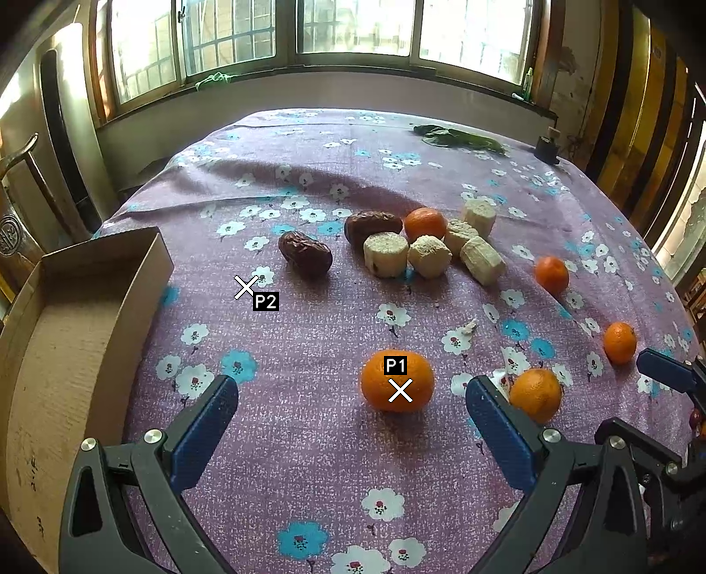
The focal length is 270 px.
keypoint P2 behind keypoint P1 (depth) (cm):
7.4
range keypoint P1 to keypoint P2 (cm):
13.3
